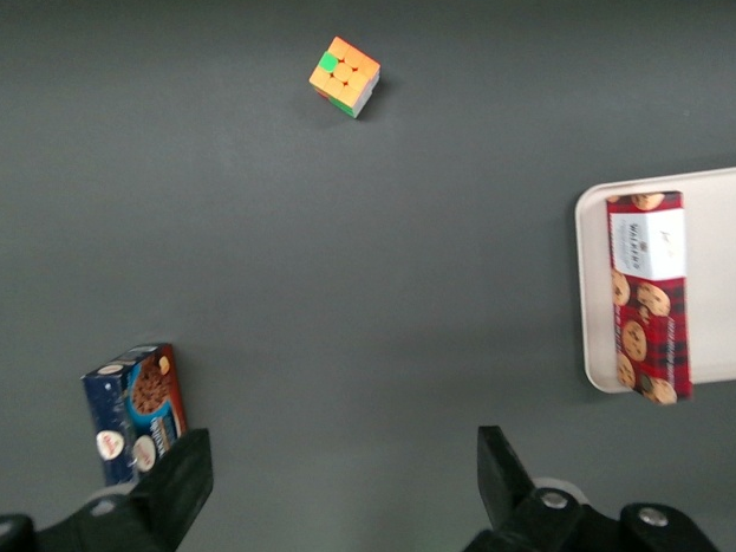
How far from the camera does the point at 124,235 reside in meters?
0.597

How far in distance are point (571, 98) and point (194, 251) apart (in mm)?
507

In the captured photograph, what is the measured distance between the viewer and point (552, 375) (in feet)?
1.966

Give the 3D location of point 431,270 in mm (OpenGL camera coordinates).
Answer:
(82, 7, -587)

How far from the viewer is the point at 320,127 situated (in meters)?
0.568

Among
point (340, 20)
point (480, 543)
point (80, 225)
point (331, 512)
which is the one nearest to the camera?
point (480, 543)

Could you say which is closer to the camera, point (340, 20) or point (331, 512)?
point (340, 20)

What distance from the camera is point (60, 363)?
2.053ft

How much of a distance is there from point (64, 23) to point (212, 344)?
43.3 cm

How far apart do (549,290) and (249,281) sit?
0.388 meters

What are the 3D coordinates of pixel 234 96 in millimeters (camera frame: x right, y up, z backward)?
(-164, 221, -567)

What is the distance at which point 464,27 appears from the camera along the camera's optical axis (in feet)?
1.789

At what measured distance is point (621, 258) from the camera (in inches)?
21.56

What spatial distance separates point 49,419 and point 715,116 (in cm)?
95.3

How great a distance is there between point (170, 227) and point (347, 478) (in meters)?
0.413

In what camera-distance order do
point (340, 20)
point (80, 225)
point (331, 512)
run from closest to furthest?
point (340, 20), point (80, 225), point (331, 512)

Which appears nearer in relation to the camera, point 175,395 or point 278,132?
point 278,132

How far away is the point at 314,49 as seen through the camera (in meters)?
0.556

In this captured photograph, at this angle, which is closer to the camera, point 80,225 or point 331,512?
point 80,225

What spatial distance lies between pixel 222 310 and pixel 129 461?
0.203 m

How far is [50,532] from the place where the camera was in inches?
4.12

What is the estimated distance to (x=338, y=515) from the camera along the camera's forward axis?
0.641 meters

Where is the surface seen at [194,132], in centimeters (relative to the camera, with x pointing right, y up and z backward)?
(-21.7, 17.8, -57.5)
